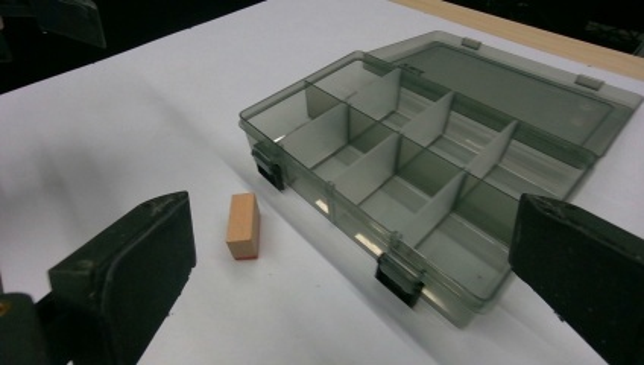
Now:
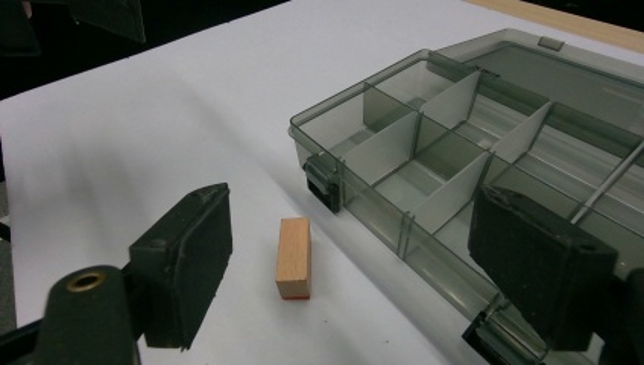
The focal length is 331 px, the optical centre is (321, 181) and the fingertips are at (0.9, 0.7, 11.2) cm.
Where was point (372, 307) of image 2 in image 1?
[308, 262]
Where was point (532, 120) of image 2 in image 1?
[437, 108]
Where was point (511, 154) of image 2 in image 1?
[424, 136]
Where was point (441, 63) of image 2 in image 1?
[372, 62]
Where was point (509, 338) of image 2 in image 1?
[400, 268]
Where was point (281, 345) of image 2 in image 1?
[234, 295]
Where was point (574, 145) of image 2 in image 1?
[475, 127]
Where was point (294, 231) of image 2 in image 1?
[242, 203]
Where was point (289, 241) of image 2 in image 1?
[238, 211]
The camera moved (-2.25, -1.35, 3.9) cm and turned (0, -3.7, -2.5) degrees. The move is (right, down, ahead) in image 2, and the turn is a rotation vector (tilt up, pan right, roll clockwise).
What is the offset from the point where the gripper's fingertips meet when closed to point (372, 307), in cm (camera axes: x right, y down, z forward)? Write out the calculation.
Match in image 1: (308, 262)
Lens distortion: small
Without the rotation = (308, 262) rotated by (0, 3.7, 2.5) degrees = (326, 262)
Disparity in x = 326 - 372 = -46 px
Pixels from centre = 326 - 321 = 5 px
Depth = (focal length · move right - pixels from centre · move ahead) / disparity = (331 · (-2.25) - 5 · 3.9) / (-46) = (-744.75 - 19.5) / (-46) = -764.25 / (-46) = 16.6 cm
Right of the camera = (x - centre x) · depth / focal length = (372 - 321) · 16.6 / 331 = 2.6 cm
Down from the camera = (y - centre y) · depth / focal length = (307 - 181) · 16.6 / 331 = 6.3 cm
From the fingertips = (right, down, depth) - fingertips = (2.6, 6.3, 16.6) - (0.9, 0.7, 11.2) = (1.7, 5.6, 5.4) cm
Would closing now pinch that exact spot? no
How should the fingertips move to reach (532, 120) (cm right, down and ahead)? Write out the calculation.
Match in image 1: (437, 108)
Lens distortion: small
Without the rotation = (437, 108) rotated by (0, 3.7, 2.5) degrees = (465, 112)
Disparity in x = 465 - 532 = -67 px
Pixels from centre = 465 - 321 = 144 px
Depth = (focal length · move right - pixels from centre · move ahead) / disparity = (331 · (-2.25) - 144 · 3.9) / (-67) = (-744.75 - 561.6) / (-67) = -1306.35 / (-67) = 19.5 cm
Right of the camera = (x - centre x) · depth / focal length = (532 - 321) · 19.5 / 331 = 12.4 cm
Down from the camera = (y - centre y) · depth / focal length = (120 - 181) · 19.5 / 331 = -3.6 cm
From the fingertips = (right, down, depth) - fingertips = (12.4, -3.6, 19.5) - (0.9, 0.7, 11.2) = (11.5, -4.3, 8.3) cm
Would closing now pinch that exact spot? no
